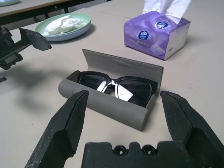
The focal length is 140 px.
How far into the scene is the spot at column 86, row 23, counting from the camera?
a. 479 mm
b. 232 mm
a.
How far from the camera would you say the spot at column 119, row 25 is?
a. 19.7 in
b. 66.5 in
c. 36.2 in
a.
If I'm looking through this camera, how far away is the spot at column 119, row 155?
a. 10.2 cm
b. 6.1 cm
b.
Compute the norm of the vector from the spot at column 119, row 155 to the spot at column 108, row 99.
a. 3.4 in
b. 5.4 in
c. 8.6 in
b.
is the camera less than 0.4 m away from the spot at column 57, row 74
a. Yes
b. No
a.
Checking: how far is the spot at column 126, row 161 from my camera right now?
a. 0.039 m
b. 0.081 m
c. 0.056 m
c.
